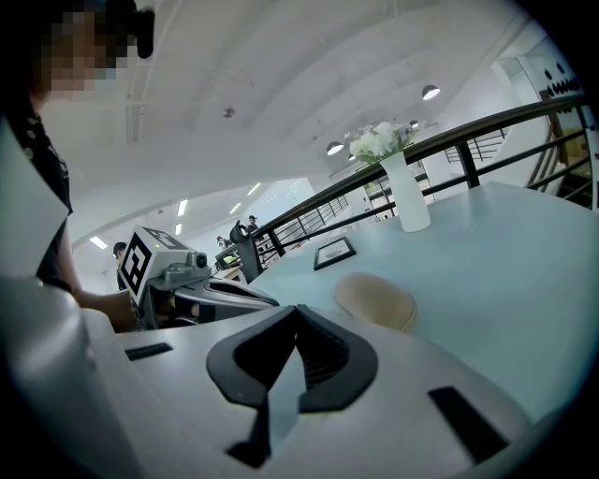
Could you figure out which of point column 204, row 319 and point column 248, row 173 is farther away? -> Point column 248, row 173
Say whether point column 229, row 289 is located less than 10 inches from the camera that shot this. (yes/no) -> Yes
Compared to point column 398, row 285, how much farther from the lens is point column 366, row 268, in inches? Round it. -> Around 4 inches
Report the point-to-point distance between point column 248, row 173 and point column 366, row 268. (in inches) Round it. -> Around 139 inches
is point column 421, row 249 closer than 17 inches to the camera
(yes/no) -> Yes
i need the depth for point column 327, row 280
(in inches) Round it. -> Around 15 inches
